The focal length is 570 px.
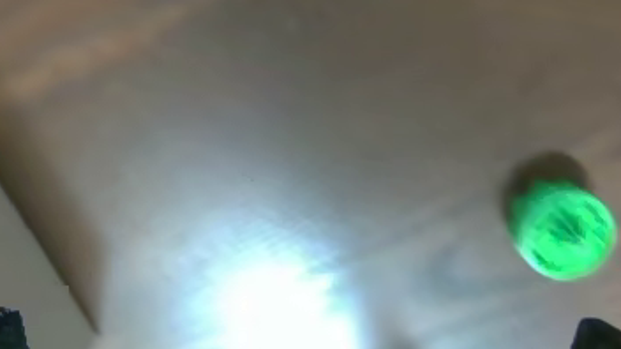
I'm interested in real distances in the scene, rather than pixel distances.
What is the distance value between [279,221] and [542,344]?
0.187 metres

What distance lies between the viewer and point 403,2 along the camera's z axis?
0.987 feet

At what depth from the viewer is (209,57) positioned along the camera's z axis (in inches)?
11.87

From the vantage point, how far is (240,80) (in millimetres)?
306

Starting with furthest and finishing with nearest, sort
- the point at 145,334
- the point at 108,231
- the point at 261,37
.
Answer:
the point at 145,334
the point at 108,231
the point at 261,37

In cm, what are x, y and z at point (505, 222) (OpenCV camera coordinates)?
(11.5, 2.8, 34.3)

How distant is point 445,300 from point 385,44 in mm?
160

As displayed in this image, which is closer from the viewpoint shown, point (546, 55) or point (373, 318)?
point (546, 55)

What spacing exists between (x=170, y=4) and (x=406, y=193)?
0.167m

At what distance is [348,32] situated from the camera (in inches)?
11.94

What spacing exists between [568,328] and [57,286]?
1.024ft

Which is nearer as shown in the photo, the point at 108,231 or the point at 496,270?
the point at 108,231

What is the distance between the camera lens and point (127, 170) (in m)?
0.317

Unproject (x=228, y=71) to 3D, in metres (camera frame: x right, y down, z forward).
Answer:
(-0.044, -0.056, 0.305)

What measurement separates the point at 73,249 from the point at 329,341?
0.163m

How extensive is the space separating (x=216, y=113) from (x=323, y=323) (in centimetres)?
14.4

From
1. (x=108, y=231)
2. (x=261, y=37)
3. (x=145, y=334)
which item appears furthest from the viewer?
(x=145, y=334)

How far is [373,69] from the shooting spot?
31.0 cm

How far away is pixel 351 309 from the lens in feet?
1.158

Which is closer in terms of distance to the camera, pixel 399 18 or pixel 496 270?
pixel 399 18

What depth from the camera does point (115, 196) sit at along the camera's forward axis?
0.321 m

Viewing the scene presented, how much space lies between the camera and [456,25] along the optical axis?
30.6 centimetres

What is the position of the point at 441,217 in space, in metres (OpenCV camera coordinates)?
(0.077, 0.025, 0.339)
